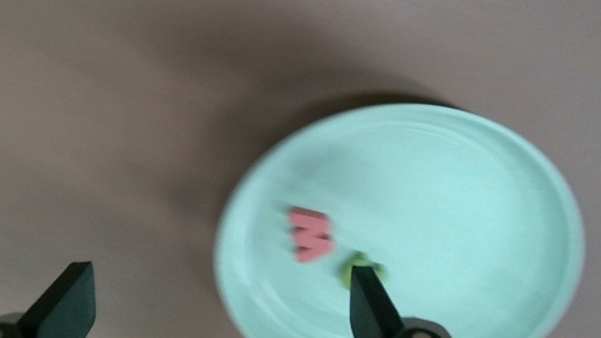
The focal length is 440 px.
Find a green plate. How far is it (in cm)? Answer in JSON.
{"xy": [476, 171], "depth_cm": 24.5}
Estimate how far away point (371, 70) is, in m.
0.235
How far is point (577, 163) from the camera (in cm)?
24.4
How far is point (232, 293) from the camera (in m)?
0.264
